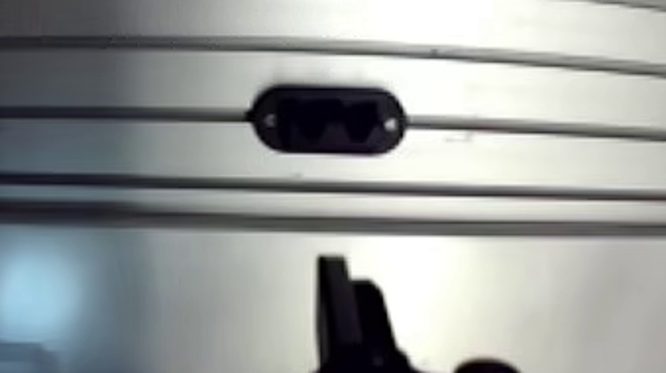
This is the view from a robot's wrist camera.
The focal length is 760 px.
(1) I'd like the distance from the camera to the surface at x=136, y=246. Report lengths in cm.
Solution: 52.8
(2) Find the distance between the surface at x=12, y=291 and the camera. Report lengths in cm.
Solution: 53.2
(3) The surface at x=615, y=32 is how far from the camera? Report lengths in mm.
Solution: 512
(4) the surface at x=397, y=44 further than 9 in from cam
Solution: yes
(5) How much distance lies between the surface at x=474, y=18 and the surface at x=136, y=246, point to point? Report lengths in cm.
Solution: 28.7
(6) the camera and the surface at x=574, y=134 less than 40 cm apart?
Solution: no
